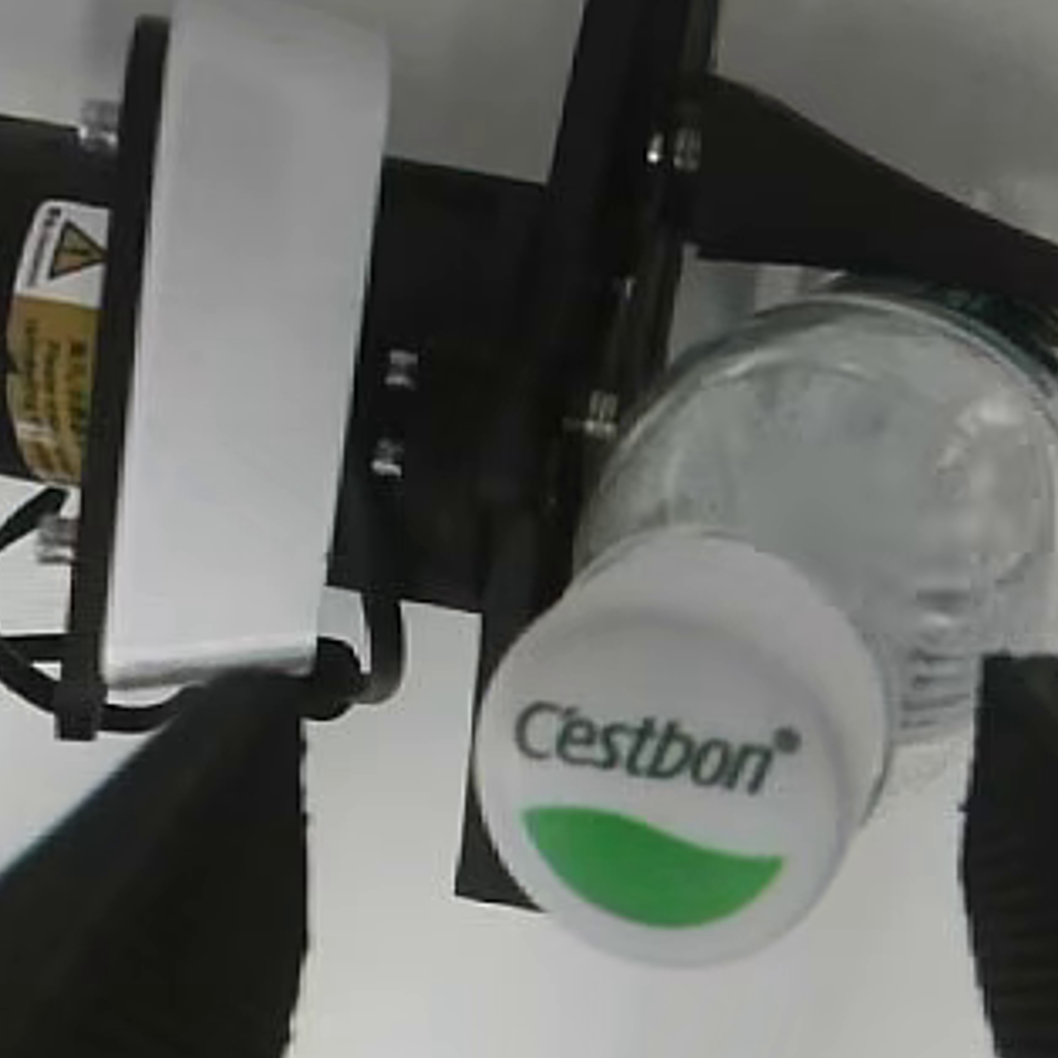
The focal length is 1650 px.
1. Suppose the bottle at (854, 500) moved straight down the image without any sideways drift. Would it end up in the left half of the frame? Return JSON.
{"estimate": "no"}
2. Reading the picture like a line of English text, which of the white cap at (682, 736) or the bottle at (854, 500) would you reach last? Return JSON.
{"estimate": "the bottle"}
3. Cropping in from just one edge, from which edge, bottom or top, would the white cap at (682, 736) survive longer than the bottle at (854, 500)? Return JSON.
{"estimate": "top"}
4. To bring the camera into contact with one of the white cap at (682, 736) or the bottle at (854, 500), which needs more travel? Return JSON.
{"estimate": "the bottle"}
